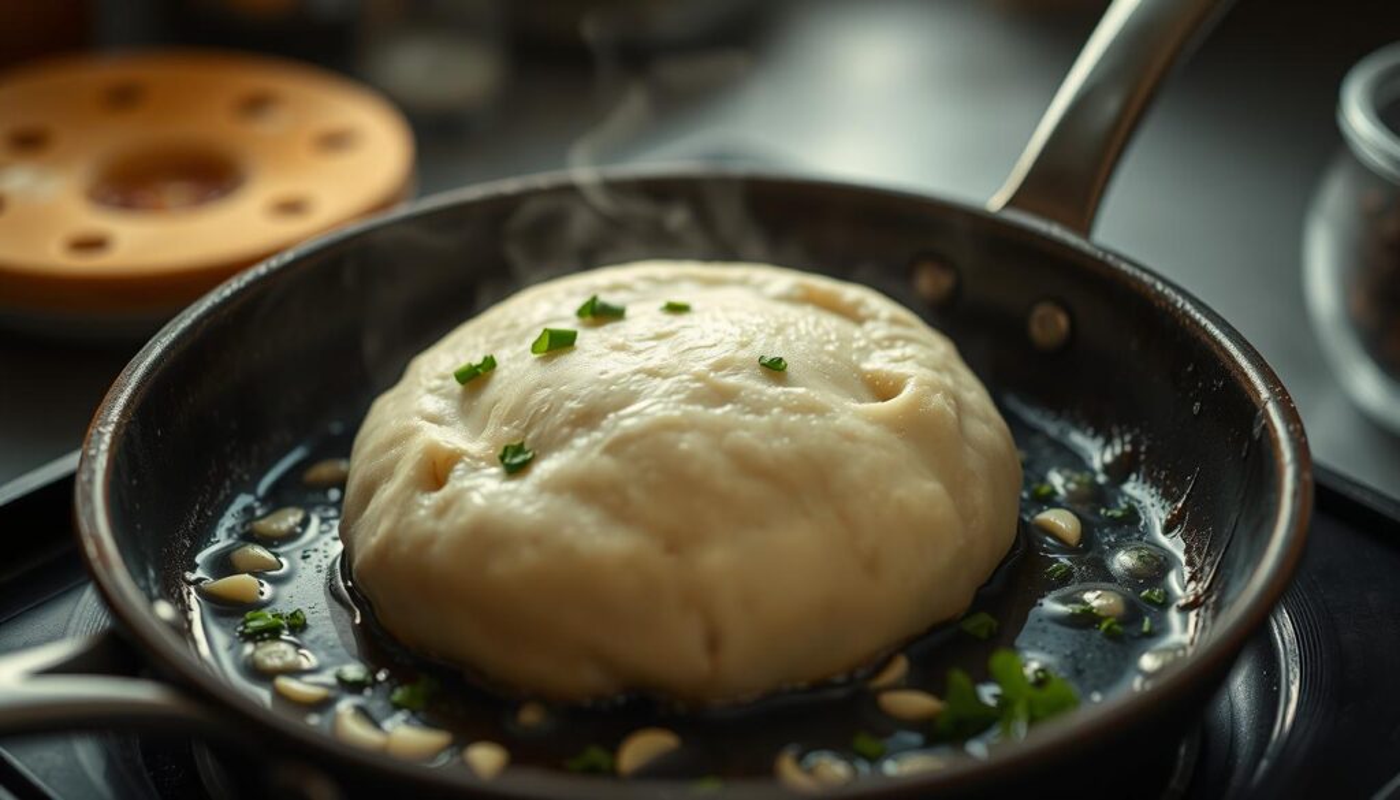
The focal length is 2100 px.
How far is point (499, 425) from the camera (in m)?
0.435
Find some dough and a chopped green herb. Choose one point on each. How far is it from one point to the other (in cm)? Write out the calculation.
Dough: pixel (682, 487), depth ~ 40.9 cm
Chopped green herb: pixel (1028, 694), depth ~ 39.6 cm
Gap in the image plane ~ 7.6 cm
Depth gap = 40.9 - 39.6 = 1.3 cm
Distance = sqrt(gap in the image plane**2 + depth gap**2) = sqrt(7.6**2 + 1.3**2) = 7.7 cm
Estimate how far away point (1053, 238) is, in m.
0.500
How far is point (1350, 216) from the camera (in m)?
0.565
